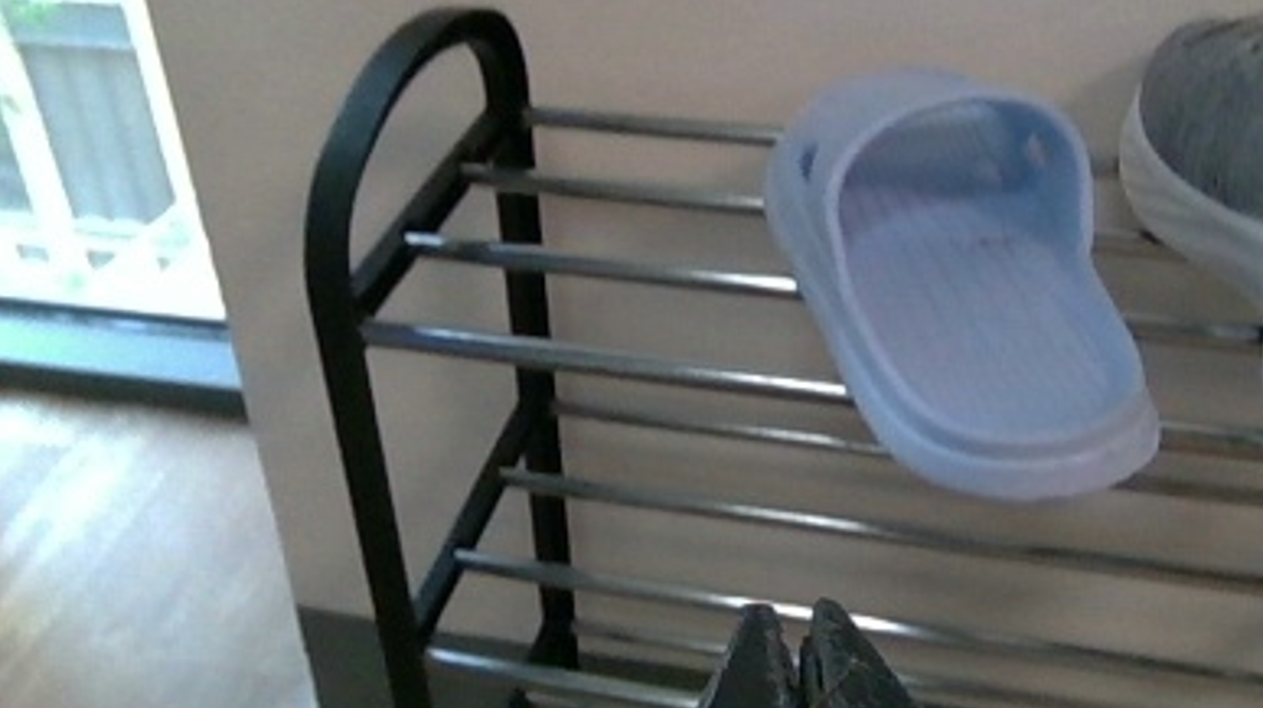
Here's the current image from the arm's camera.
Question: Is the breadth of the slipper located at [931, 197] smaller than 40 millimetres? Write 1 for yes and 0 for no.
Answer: 0

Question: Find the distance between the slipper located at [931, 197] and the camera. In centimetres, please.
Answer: 46.0 centimetres

